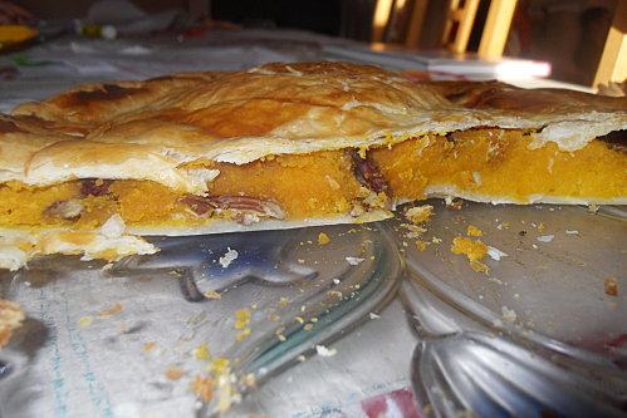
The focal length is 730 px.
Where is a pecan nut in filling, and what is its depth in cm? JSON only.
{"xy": [236, 206], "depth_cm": 21.1}
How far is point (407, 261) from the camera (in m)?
0.19
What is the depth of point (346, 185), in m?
0.22
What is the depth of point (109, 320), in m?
0.17
